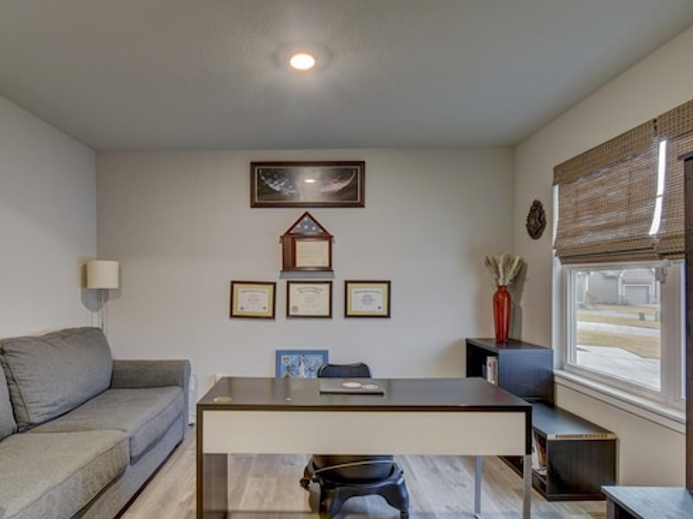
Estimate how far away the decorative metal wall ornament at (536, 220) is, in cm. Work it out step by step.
Endpoints: (539, 200), (533, 240)
Real size ≈ 32.6 cm
Size in pixels = √((539 − 533)² + (240 − 200)²) = 40 px
Focal length ≈ 400 px
Distance from the camera = focal length × real size ÷ size in pixels = 400 × 32.6 ÷ 40 = 326.0 cm
